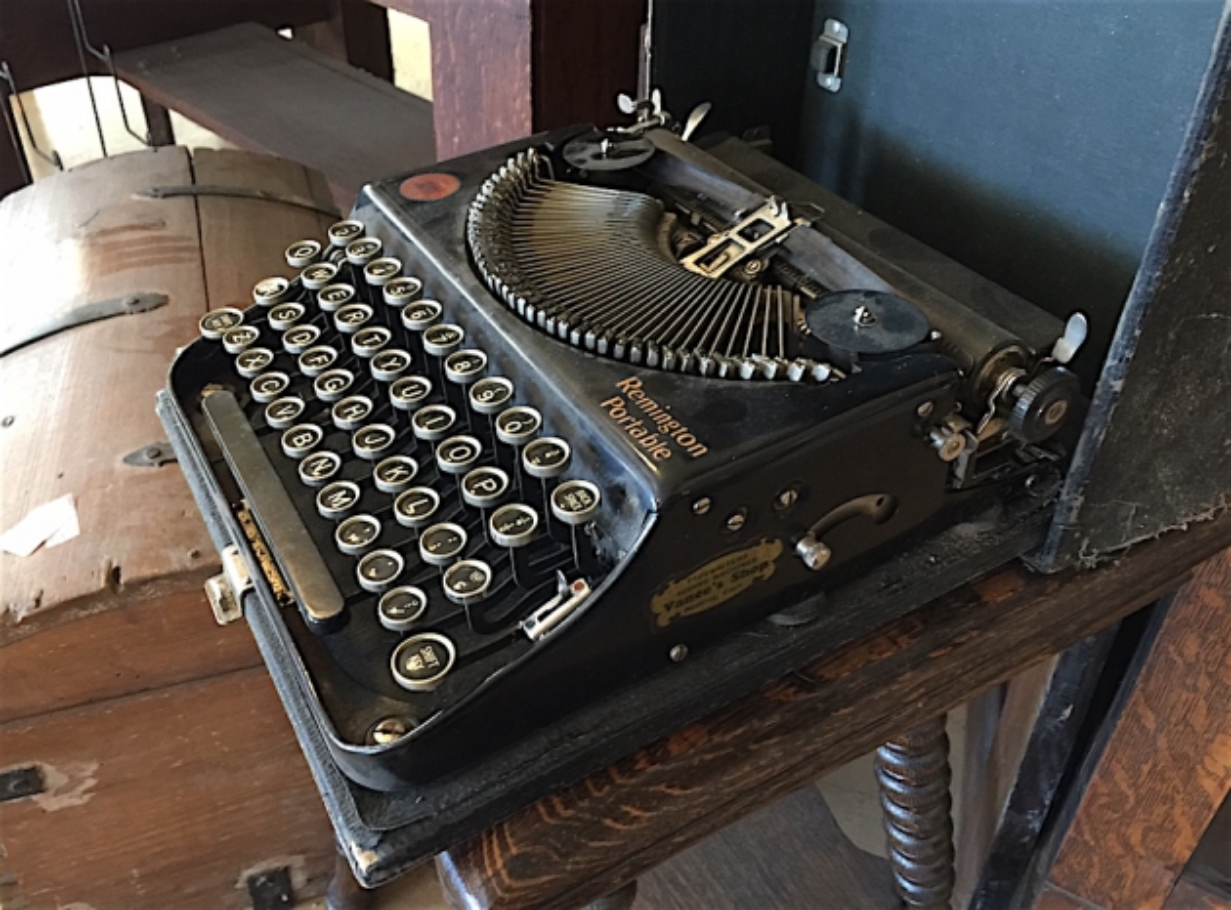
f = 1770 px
depth check: the turned wooden table leg seen at column 919, row 813 vs the typewriter base, which is farther
Return JSON.
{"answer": "turned wooden table leg"}

How far is the space bar seen at column 274, row 510 from the typewriter keyboard seen at column 399, row 467? [cm] Return JSON.
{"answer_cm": 4.9}

camera to the typewriter seen at column 581, row 434 distance pls
[cm] Return JSON.
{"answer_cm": 60.9}

is the point at column 49, row 422 more distant from the lens than the point at column 594, row 649
Return JSON.
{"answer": true}

In this image, which is closer: the point at column 1026, row 69 or the typewriter keyboard? Return JSON.
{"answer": "typewriter keyboard"}

